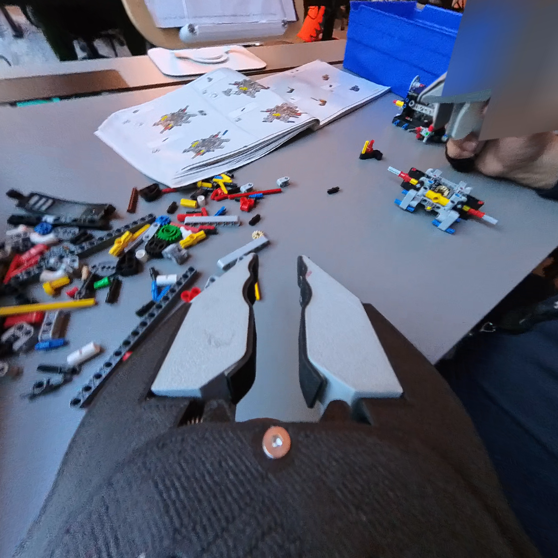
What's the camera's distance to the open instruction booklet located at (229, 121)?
352 mm
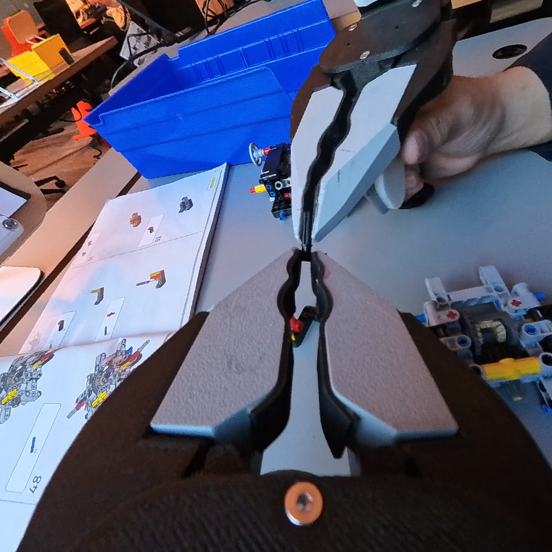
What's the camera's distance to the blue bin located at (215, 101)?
358 mm
